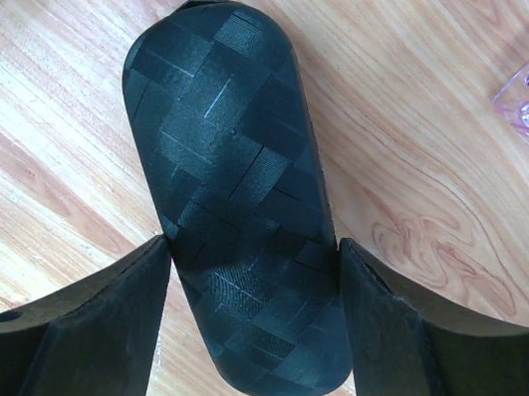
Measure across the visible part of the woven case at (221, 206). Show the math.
Actual size ~ 5.9 cm
Endpoints: (160, 221), (324, 182)
Size in the image = sqrt((324 - 160)**2 + (221 - 182)**2) = 169 px
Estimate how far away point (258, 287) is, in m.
0.136
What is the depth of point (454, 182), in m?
0.161
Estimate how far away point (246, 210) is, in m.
0.127
